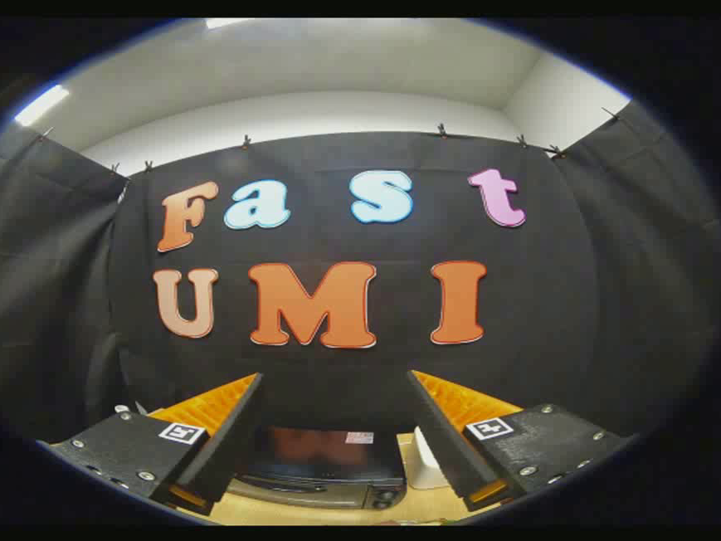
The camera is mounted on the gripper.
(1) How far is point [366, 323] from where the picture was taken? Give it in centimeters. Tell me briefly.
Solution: The depth of point [366, 323] is 76.4 centimeters.
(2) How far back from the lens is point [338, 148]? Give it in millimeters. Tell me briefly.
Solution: The distance between the lens and point [338, 148] is 848 millimeters.
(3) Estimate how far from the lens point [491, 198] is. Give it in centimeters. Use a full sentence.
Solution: From where the picture was taken, point [491, 198] is about 82.0 centimeters away.
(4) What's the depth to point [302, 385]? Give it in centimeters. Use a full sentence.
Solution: Relative to the camera, point [302, 385] sits at a depth of 74.3 centimeters.
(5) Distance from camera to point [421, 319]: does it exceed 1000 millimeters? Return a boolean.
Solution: False
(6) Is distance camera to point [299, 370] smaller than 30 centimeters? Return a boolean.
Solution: False
